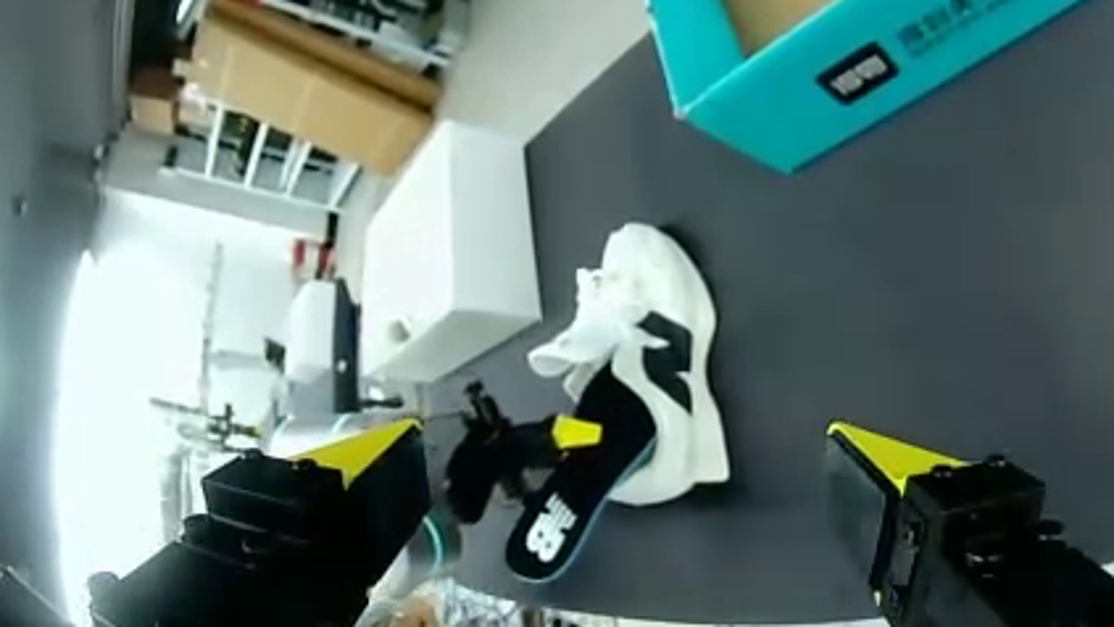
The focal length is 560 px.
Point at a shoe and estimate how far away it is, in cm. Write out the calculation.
Position in the image: (643, 325)
Opposite edges: (585, 271), (715, 482)
Apparent span = √((715 − 585)² + (482 − 271)²) = 248 px
Real span ≈ 24.7 cm
Depth = focal length × real span ÷ apparent span = 560 × 24.7 ÷ 248 = 55.8 cm
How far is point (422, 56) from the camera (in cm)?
338.8
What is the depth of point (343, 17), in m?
3.000
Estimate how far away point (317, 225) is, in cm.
481.1
